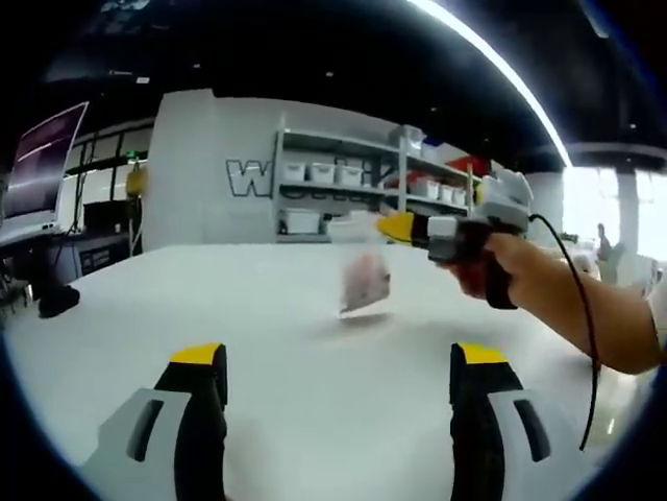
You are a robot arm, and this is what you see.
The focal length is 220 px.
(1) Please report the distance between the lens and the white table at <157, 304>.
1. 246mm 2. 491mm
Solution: 1. 246mm
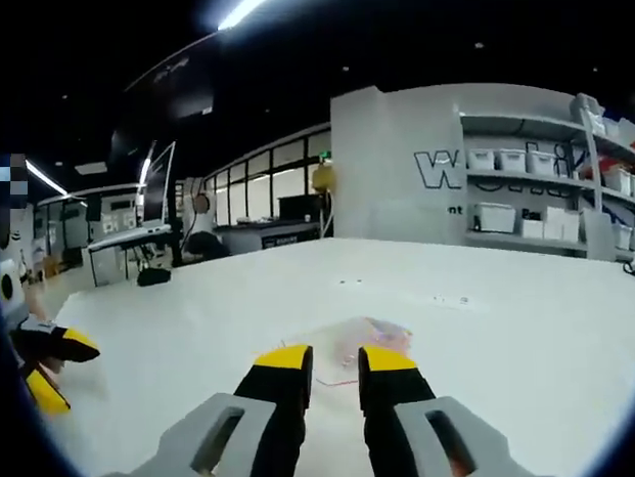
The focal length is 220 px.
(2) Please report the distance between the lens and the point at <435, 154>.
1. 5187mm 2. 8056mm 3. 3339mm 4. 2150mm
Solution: 4. 2150mm
